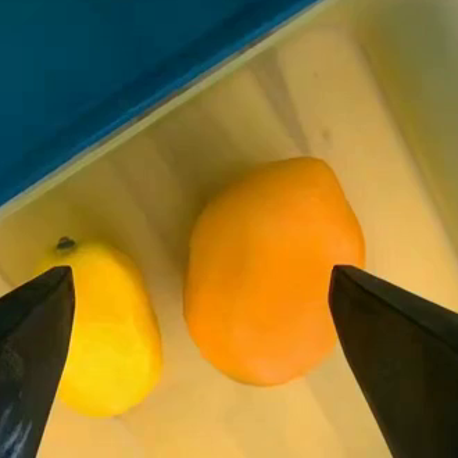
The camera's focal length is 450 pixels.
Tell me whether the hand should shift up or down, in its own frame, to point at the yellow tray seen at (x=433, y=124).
up
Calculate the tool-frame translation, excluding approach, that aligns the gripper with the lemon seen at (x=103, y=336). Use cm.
left 3.0 / down 3.3
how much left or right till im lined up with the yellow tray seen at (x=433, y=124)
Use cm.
right 9.0
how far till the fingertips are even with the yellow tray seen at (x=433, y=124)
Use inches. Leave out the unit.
2.8
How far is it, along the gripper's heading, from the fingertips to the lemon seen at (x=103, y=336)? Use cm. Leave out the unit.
2.6
